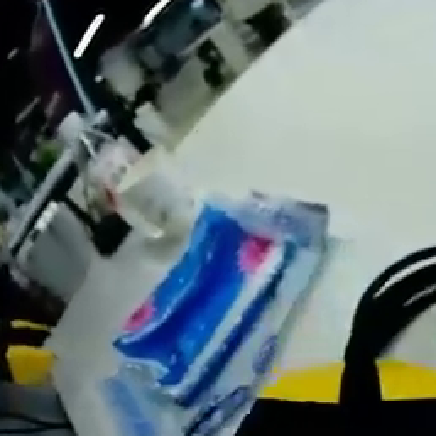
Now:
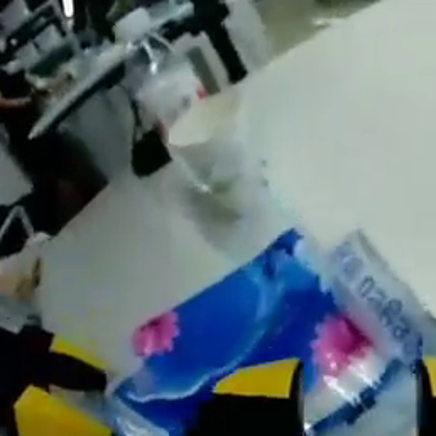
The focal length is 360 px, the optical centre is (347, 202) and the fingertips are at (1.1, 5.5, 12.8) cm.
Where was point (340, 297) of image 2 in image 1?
[247, 226]
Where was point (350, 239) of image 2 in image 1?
[251, 192]
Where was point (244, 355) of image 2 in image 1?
[192, 283]
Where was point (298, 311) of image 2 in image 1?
[218, 237]
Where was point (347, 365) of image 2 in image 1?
[260, 263]
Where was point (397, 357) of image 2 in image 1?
[289, 239]
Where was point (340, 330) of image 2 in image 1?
[251, 246]
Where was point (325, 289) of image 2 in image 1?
[233, 220]
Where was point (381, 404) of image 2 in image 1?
[288, 274]
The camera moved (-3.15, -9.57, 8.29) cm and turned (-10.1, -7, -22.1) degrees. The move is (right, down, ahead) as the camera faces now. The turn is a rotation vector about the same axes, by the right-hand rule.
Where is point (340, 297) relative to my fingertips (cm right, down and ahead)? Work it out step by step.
Match in image 1: (247, 226)
Lens distortion: small
Without the rotation = (247, 226) rotated by (10.1, 7, 22.1) degrees = (302, 133)
Disparity in y = 133 − 297 = -164 px
Pixels from centre = 133 − 202 = -69 px
Depth = (focal length × move down − pixels from centre × move ahead) ÷ disparity = (360 × (-9.57) − (-69) × 8.29) ÷ (-164) = (-3445.2 − (-572.01)) ÷ (-164) = -2873.19 ÷ (-164) = 17.5 cm
Right of the camera ≈ -0.4 cm
Down from the camera ≈ 4.8 cm
Offset = (right, down, depth) − fingertips = (-0.4, 4.8, 17.5) − (1.1, 5.5, 12.8) = (-1.5, -0.7, 4.7) cm
Between the fingers? no
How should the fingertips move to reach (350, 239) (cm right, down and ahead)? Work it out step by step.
Match in image 1: (251, 192)
Lens distortion: small
Without the rotation = (251, 192) rotated by (10.1, 7, 22.1) degrees = (317, 102)
Disparity in y = 102 − 239 = -137 px
Pixels from centre = 102 − 202 = -100 px
Depth = (focal length × move down − pixels from centre × move ahead) ÷ disparity = (360 × (-9.57) − (-100) × 8.29) ÷ (-137) = (-3445.2 − (-829)) ÷ (-137) = -2616.2 ÷ (-137) = 19.1 cm
Right of the camera = (x − centre x) × depth ÷ focal length = (350 − 347) × 19.1 ÷ 360 = 0.2 cm
Down from the camera = (y − centre y) × depth ÷ focal length = (239 − 202) × 19.1 ÷ 360 = 2.0 cm
Offset = (right, down, depth) − fingertips = (0.2, 2.0, 19.1) − (1.1, 5.5, 12.8) = (-0.9, -3.5, 6.3) cm
Between the fingers? no
